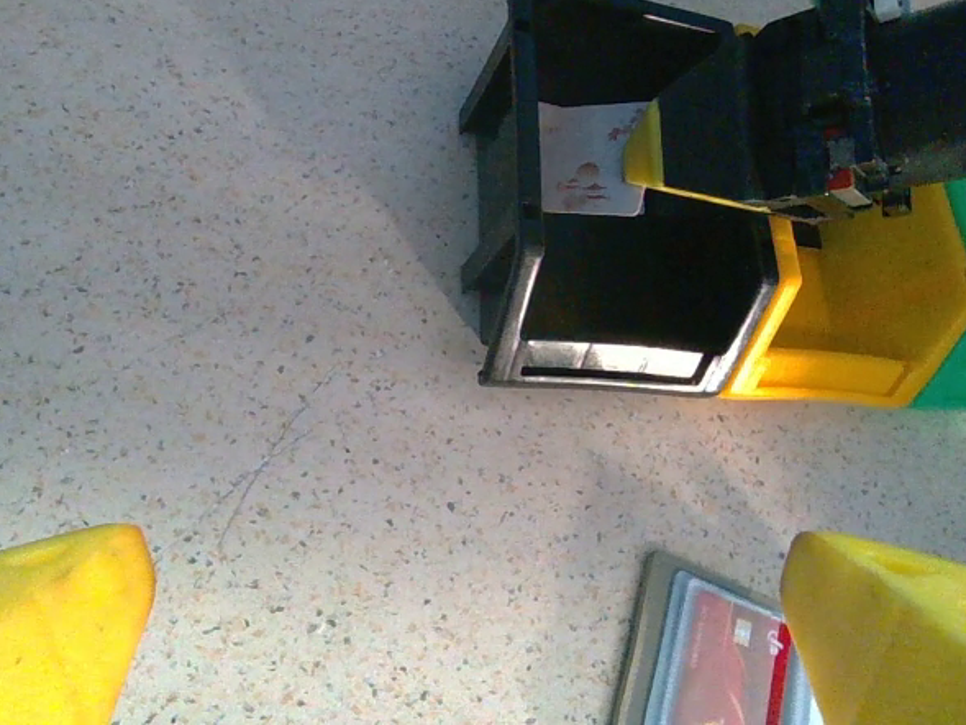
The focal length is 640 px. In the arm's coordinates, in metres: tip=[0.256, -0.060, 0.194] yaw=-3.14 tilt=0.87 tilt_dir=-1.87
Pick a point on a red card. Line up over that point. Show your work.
Red card: at (735, 660)
Spot straight below the gripper: (317, 559)
Gap right in the picture: about 0.188 m
Gap up in the picture: about -0.042 m
Picture right, in the arm's axes = (cos(yaw), sin(yaw)) = (cos(-3.14), sin(-3.14)) = (-1.000, -0.002)
Picture up, in the arm's axes = (-sin(yaw), cos(yaw)) = (0.002, -1.000)
Move = gap right * picture right + gap up * picture up = 0.188 * (-1.000, -0.002) + (-0.042) * (0.002, -1.000) = (-0.188, 0.042) m
Target = tip + move = (0.256, -0.060) + (-0.188, 0.042) = (0.068, -0.018) m
Length of the move = sqrt((-0.188)^2 + 0.042^2) = 0.193 m
Lined up to begin with (within 0.02 m)? 0.193 >= 0.02, so no
